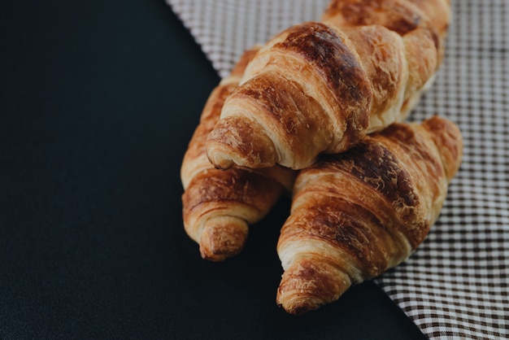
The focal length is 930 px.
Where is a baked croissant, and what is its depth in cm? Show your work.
Position in the image: (224, 189)
Edges: (223, 259), (245, 52)
Size in the image = √((245 − 223)² + (259 − 52)²) = 208 px
Real size ≈ 12.5 cm
Depth = focal length × real size / size in the image = 930 × 12.5 / 208 = 55.9 cm
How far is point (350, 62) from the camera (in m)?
0.53
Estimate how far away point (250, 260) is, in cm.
57.7
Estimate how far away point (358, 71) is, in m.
0.53
